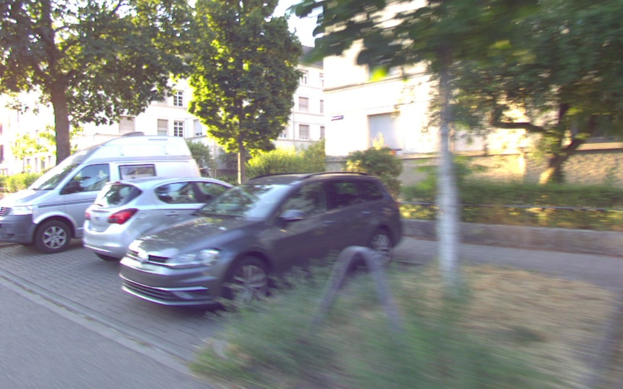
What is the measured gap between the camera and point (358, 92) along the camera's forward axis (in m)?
19.0

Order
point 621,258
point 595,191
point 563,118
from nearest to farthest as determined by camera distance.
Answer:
point 621,258, point 595,191, point 563,118

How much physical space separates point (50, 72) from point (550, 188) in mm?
12639

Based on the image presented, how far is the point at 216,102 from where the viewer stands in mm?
16928

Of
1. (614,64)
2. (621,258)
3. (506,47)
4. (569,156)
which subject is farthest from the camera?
(569,156)

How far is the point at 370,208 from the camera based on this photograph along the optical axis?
6.56 metres

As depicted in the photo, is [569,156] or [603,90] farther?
[569,156]

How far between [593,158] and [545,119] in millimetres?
1635

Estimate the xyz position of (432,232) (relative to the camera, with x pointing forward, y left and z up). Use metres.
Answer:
(9.67, -2.49, -0.75)

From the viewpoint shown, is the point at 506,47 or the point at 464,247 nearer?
the point at 506,47

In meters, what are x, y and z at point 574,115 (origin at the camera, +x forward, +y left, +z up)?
(9.30, -5.18, 1.53)

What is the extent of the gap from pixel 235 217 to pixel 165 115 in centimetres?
3979

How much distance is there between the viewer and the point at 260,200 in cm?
695

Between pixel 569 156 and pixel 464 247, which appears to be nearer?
pixel 464 247

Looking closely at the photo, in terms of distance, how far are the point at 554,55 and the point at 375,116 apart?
10.4 metres

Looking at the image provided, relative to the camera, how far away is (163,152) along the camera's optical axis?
10.8 metres

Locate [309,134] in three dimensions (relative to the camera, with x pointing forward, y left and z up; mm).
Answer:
(50290, 238, 6595)

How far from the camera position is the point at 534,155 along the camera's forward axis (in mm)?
14178

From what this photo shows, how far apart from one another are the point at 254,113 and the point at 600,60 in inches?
429

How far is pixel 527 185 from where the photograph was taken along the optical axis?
14.3m

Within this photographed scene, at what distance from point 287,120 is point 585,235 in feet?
36.8

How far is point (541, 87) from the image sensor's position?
8.59 m

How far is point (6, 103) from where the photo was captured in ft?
49.6
